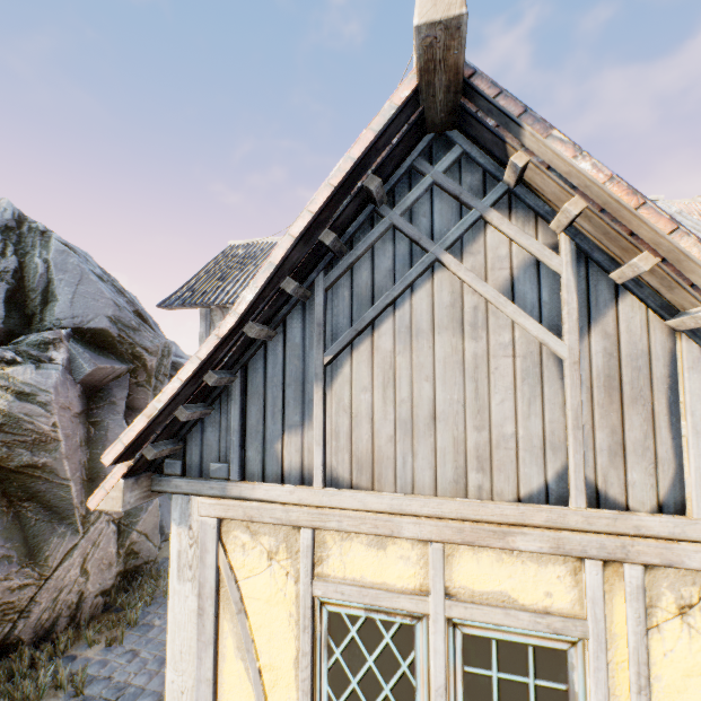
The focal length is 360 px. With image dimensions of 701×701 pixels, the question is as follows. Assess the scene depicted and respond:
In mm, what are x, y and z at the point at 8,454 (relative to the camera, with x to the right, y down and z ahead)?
(-4924, 1494, 5173)

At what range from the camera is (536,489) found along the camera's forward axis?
2194 millimetres

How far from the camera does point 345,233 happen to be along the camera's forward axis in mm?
2558

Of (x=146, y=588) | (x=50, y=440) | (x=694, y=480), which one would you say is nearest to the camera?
(x=694, y=480)

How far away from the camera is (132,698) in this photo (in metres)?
4.36

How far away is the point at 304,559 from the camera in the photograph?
2.45 metres

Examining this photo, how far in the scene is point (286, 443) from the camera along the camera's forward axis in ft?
8.54

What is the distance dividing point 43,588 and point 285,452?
17.5 ft

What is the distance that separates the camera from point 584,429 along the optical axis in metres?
2.16

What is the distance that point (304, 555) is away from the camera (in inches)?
96.4

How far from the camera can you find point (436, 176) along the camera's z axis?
7.99 feet

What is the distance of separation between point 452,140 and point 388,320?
50.1 inches

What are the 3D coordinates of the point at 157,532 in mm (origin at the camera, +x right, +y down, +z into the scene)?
(-3898, 3669, 7269)

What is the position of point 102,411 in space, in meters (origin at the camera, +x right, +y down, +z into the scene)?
(-4.53, 1.11, 6.57)

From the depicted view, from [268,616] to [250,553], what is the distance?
17.1 inches

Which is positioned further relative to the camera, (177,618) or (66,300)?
(66,300)

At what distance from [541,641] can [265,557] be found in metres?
1.79

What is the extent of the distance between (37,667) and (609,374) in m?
7.39

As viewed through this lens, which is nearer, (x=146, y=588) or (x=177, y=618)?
(x=177, y=618)

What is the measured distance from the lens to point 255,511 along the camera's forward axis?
100 inches

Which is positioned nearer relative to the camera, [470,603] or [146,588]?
[470,603]

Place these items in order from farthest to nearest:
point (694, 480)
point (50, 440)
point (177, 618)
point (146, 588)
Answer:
point (146, 588) → point (50, 440) → point (177, 618) → point (694, 480)

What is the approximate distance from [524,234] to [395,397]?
4.34 ft
